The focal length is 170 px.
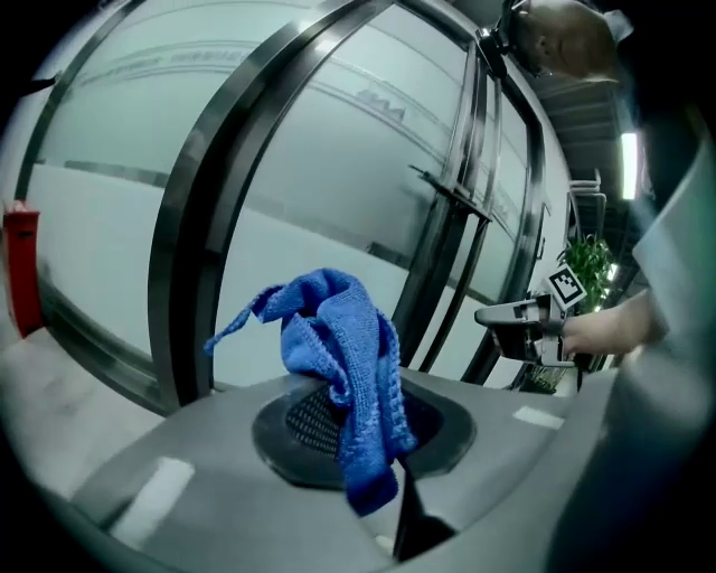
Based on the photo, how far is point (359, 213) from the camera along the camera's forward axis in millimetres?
502

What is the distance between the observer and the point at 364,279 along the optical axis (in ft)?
1.820

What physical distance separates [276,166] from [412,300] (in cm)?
62.7

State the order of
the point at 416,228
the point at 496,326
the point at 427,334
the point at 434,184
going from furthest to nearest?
the point at 427,334
the point at 416,228
the point at 434,184
the point at 496,326

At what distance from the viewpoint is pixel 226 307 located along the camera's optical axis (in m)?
0.433

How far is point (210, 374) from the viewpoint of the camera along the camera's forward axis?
1.468ft

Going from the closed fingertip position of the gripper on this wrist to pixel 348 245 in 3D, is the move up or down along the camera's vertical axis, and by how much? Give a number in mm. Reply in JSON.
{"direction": "up", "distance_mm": 172}

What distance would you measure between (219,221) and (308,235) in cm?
25.3

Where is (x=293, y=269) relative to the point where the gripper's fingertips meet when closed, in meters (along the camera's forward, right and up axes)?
(0.365, -0.195, 0.097)

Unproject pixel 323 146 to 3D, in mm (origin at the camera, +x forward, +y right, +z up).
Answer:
(418, -100, 414)

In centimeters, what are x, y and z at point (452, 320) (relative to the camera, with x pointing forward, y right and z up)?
(63.0, 39.0, -15.1)

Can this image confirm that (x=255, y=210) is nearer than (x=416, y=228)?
Yes

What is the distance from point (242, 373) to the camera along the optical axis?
1.603ft

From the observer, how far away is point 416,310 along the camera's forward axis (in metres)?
0.644

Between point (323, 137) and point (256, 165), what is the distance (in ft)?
0.706

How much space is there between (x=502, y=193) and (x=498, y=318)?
0.983m

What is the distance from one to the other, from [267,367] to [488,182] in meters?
1.178

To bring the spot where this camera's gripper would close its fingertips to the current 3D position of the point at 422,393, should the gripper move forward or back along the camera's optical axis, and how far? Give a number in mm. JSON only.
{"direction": "back", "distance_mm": 40}

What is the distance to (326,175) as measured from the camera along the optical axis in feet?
1.453

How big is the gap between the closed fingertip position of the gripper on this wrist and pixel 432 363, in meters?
0.692

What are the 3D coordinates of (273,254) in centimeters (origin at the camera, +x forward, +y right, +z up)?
(44.8, -23.9, 8.4)

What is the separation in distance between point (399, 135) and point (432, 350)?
2.798 ft

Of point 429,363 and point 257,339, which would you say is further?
point 429,363

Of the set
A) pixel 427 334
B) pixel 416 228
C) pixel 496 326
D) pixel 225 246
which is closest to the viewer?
pixel 496 326

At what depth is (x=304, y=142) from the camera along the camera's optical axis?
15.67 inches

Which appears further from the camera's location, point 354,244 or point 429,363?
point 429,363

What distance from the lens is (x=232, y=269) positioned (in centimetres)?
41.8
